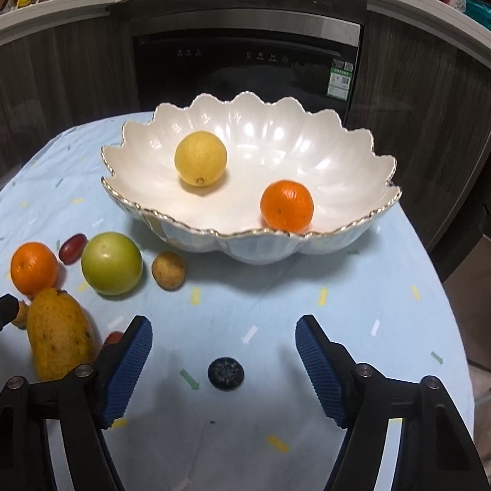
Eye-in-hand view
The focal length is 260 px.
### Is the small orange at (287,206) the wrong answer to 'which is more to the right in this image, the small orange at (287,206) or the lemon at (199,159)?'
no

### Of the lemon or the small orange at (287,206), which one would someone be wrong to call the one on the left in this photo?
the small orange

